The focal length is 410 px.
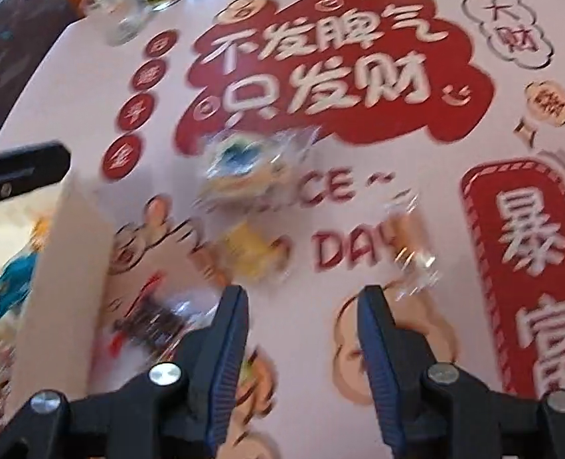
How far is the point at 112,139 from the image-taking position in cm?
42.2

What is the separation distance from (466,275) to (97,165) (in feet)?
1.225

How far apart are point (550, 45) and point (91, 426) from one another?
472mm

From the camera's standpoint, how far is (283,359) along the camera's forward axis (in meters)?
0.264

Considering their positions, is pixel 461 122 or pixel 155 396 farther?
pixel 461 122

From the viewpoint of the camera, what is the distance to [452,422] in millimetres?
65

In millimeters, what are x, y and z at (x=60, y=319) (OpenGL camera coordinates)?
(-162, -69, -262)

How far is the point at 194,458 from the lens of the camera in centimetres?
7.2

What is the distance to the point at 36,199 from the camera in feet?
1.116

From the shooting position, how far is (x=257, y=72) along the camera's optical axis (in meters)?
0.409

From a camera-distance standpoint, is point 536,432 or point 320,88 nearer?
point 536,432

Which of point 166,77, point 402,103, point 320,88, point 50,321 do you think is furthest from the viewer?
point 166,77

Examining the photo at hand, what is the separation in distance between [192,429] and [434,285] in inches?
8.74

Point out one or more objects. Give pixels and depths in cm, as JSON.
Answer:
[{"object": "blueberry pack", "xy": [241, 159], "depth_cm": 30.4}, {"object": "small yellow packet", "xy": [251, 252], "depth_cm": 28.9}, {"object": "orange wrapped sweet", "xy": [410, 246], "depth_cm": 27.8}, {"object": "dark packet", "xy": [155, 322], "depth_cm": 27.6}, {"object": "white box", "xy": [68, 279], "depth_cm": 27.6}]

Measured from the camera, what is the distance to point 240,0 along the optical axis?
501 mm

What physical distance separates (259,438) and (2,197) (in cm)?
20.9

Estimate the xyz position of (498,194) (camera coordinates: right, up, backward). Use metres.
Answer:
(0.163, 0.024, -0.276)

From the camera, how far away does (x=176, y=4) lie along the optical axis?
0.548m
